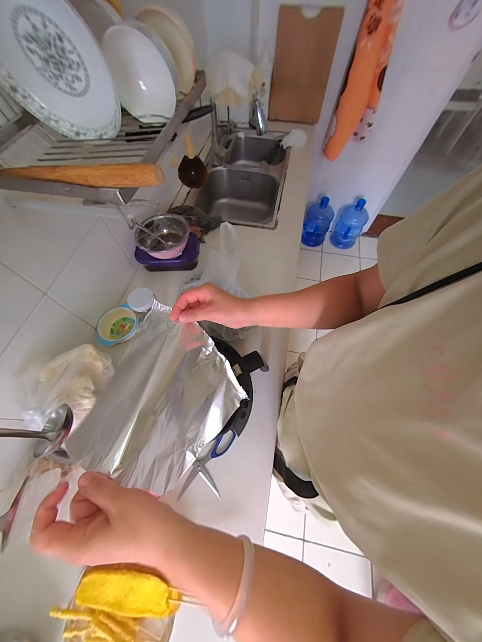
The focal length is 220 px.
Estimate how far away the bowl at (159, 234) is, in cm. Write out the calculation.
Edges: (134, 236), (188, 236)
Real size ≈ 17.5 cm
Size in the image = 188 − 134 = 54 px
Depth = focal length × real size / size in the image = 220 × 17.5 / 54 = 71.3 cm
